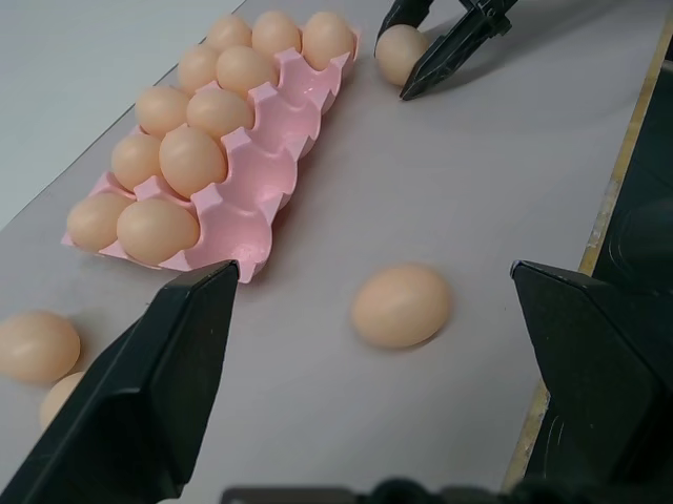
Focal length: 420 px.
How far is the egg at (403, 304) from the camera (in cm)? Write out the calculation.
True size ≈ 4.8 cm
Opposite edges: (355, 329), (447, 283)
Size in the image = √((447 - 355)² + (329 - 283)²) = 103 px
Depth = focal length × true size / size in the image = 420 × 4.8 / 103 = 19.6 cm
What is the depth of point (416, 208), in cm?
24.6
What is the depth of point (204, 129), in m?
0.260
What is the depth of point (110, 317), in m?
0.250
